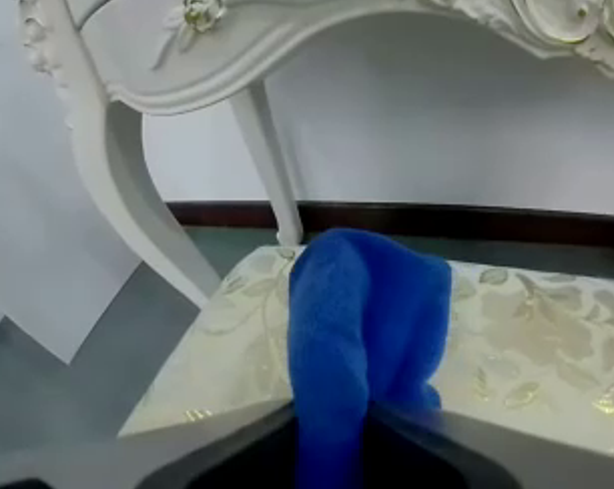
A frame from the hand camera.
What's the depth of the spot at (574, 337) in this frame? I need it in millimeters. It's 103 mm away.
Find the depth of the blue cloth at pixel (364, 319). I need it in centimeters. Maybe 10.5 cm.
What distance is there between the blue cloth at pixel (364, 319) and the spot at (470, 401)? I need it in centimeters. 5.4 cm or so.
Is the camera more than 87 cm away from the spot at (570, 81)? no
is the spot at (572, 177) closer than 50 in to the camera yes
